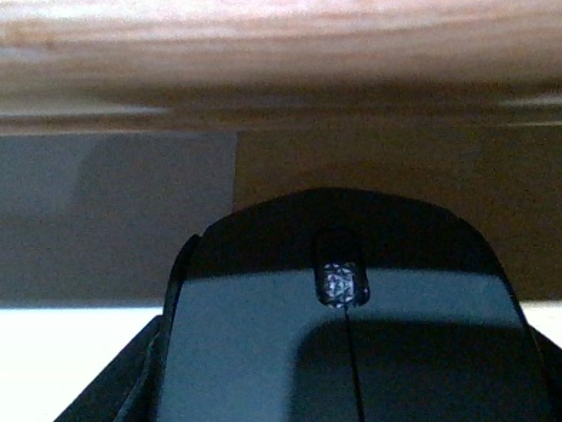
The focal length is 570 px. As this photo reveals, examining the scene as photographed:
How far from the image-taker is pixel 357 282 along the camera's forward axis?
0.09m

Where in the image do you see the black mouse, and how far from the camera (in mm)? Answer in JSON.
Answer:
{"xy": [348, 345], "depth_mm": 80}

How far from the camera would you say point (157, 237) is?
0.12 meters

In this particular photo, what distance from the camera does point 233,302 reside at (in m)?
0.09

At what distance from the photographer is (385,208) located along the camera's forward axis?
101 mm

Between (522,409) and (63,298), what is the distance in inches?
3.25

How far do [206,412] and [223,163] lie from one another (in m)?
0.06

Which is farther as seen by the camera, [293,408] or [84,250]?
[84,250]

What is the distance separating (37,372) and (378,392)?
0.213ft

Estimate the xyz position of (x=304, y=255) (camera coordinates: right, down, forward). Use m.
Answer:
(0.004, 0.007, 0.091)

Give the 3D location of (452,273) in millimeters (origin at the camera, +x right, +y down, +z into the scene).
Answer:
(27, 10, 89)

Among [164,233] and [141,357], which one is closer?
[141,357]

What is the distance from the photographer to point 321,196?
0.10 meters

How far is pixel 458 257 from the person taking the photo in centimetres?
9.2

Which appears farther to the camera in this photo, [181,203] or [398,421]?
[181,203]

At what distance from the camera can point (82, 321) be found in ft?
0.36

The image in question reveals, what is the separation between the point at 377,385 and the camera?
0.08 m

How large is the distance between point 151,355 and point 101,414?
0.01 metres
